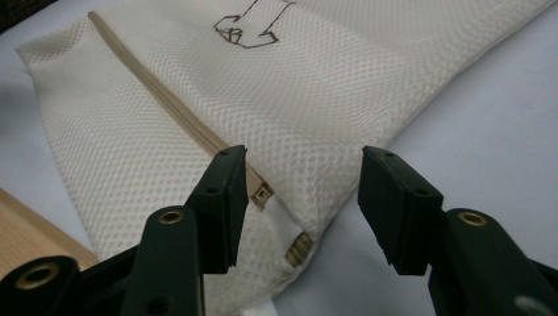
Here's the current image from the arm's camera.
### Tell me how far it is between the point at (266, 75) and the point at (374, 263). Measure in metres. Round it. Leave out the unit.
0.12

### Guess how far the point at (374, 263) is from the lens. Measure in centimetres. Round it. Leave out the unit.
12

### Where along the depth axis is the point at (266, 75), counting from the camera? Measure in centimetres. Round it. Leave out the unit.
18

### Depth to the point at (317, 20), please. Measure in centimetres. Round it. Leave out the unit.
20

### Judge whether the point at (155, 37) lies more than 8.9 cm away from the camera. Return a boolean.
true

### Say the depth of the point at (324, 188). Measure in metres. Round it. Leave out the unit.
0.11

